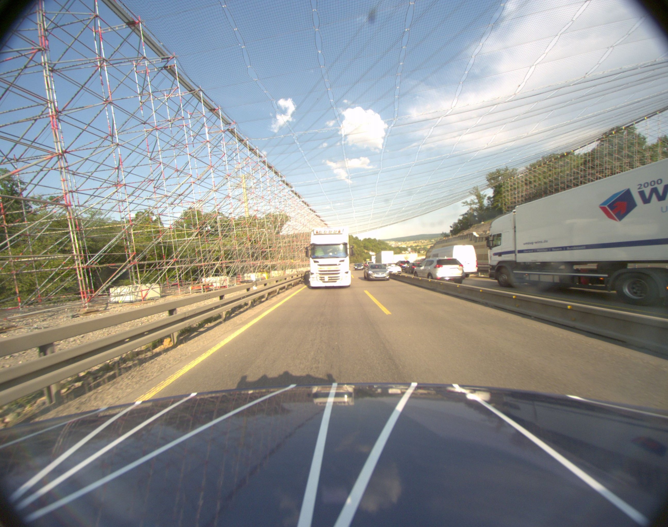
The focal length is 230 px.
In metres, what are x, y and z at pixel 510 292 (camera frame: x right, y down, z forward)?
(8.28, 1.24, 11.12)

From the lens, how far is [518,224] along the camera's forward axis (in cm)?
1095

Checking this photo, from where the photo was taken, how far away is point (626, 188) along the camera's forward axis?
6867 millimetres

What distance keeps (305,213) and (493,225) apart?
4569 cm

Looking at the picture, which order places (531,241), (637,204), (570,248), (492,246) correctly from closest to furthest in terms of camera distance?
(637,204) < (570,248) < (531,241) < (492,246)

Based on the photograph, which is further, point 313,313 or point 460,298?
point 460,298

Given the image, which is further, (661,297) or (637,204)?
(637,204)

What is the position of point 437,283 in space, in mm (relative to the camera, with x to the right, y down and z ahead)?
(4938, 845, 11290)

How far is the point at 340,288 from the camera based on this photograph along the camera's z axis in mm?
15158

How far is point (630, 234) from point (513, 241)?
464cm

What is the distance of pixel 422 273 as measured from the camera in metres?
15.5

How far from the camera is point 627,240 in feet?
22.6

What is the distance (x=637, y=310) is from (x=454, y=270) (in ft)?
21.6

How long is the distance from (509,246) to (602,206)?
427 centimetres

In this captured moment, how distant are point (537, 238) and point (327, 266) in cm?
982

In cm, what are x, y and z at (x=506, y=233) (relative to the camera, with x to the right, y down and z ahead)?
(876, -169, 1200)

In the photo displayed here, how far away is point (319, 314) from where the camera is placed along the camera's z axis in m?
7.72

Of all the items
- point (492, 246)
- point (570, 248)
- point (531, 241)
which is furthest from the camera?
point (492, 246)

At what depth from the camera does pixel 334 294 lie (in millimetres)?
12250

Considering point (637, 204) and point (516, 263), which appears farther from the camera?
point (516, 263)

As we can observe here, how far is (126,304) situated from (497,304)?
685 inches

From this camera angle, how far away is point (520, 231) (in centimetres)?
1083

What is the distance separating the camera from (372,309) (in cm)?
818
